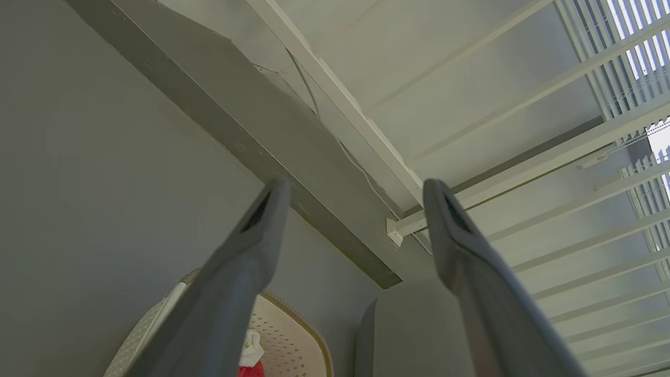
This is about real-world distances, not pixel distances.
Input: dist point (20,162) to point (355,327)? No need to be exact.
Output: 72 cm.
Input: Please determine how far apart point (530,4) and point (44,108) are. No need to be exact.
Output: 87 cm.
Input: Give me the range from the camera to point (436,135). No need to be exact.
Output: 102 cm.
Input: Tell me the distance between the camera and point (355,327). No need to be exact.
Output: 83 cm.
